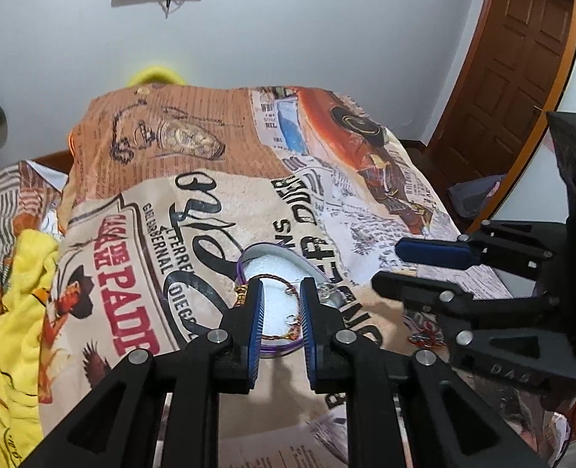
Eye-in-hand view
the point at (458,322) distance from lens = 0.10m
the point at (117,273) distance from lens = 0.20m
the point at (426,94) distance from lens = 1.64m
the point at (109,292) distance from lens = 0.19m
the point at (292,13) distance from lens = 0.94m
